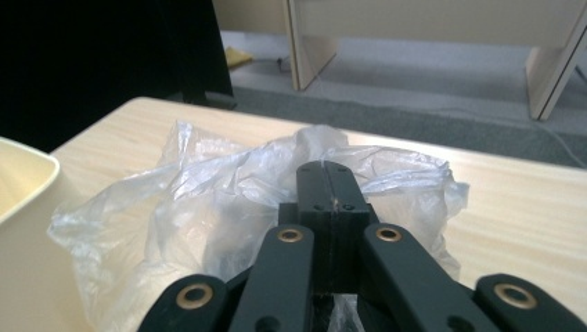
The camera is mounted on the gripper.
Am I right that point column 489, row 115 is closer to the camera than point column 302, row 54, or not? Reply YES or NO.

YES

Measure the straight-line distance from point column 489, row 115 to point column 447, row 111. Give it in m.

0.18 metres

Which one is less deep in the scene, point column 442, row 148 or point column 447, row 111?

point column 442, row 148

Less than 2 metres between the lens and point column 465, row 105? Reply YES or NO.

YES

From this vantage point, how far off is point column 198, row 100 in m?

1.64 metres

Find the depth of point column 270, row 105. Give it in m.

1.74 metres

